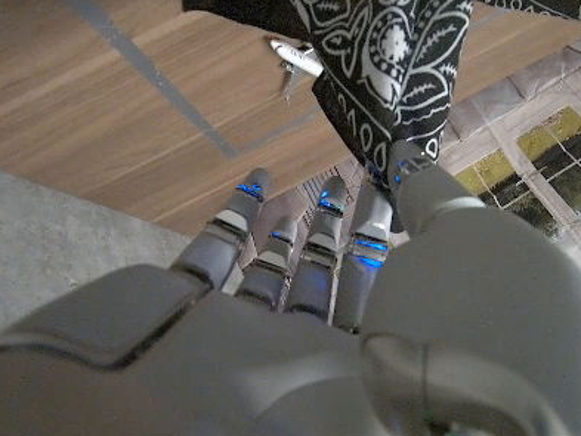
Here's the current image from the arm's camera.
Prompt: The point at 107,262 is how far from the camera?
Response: ~57 centimeters.

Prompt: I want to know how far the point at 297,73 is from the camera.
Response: ~49 centimeters.

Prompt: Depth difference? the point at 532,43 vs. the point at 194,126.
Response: ~16 centimeters.

